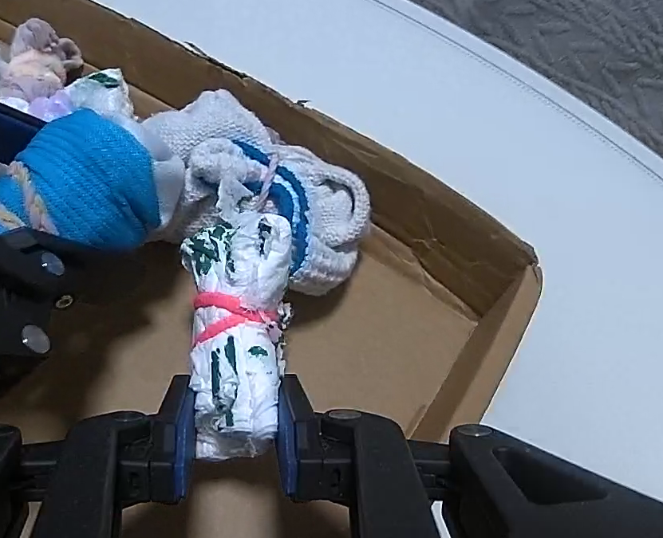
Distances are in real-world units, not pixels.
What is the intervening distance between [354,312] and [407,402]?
39mm

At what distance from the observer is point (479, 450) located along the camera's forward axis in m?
0.09

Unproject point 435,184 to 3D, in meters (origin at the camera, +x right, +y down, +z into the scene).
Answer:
(0.037, -0.030, 0.206)

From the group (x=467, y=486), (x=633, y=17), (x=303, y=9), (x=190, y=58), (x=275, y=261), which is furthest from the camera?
(x=633, y=17)

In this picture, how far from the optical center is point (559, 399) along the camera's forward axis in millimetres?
218

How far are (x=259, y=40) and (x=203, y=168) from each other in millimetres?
156

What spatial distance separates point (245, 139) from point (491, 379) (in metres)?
0.11

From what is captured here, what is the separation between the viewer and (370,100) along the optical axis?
292mm

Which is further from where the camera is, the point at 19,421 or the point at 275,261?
the point at 19,421

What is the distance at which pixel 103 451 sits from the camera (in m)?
0.08

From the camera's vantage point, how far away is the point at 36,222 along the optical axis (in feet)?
0.49

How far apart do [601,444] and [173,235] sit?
18.3 centimetres

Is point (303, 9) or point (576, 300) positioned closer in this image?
point (576, 300)

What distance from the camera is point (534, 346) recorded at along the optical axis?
0.752 ft

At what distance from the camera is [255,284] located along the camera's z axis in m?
0.14

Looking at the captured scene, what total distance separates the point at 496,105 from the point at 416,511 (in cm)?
27.7

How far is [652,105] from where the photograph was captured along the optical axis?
878mm

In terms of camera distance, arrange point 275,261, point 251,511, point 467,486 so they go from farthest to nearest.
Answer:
1. point 251,511
2. point 275,261
3. point 467,486

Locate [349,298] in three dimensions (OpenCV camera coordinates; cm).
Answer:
(0.7, 1.1, 22.1)

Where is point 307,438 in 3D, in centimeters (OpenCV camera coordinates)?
(-0.4, 3.1, 10.4)

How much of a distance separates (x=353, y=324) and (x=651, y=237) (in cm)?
17.4

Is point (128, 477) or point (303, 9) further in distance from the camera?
point (303, 9)

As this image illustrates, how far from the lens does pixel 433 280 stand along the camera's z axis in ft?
0.75
